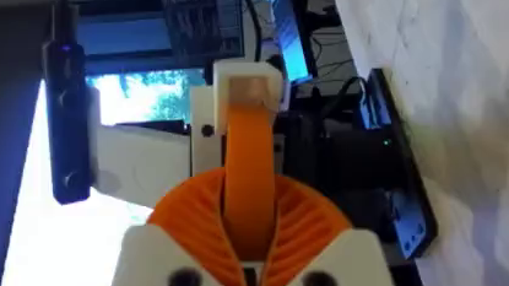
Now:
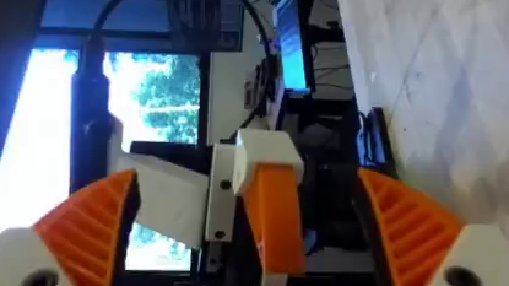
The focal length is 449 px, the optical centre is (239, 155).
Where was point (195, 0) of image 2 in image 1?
[192, 10]
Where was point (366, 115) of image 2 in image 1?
[366, 80]
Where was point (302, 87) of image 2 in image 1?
[304, 76]
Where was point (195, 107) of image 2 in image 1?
hidden
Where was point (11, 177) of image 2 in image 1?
[33, 208]
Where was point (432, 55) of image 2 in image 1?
out of view
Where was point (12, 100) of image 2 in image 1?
[27, 133]
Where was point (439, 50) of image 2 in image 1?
out of view
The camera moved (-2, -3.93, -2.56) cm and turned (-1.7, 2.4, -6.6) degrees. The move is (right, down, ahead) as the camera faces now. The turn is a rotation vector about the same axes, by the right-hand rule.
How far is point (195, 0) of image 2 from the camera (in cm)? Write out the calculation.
In image 1: (192, 10)
Lens distortion: small
With the camera's turn undone = (192, 10) rotated by (1.7, -2.4, 6.6) degrees = (190, -11)
Disparity in y = -11 - 0 = -11 px
Pixels from centre = -11 - 155 = -166 px
Depth = (focal length * move down - pixels from centre * move ahead) / disparity = (449 * (-3.93) - (-166) * (-2.56)) / (-11) = (-1764.57 - 424.96) / (-11) = -2189.53 / (-11) = 199.0 cm
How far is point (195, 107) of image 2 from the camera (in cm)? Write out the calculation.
In image 1: hidden, so can't triangulate
Estimated depth ≈ 312.9 cm
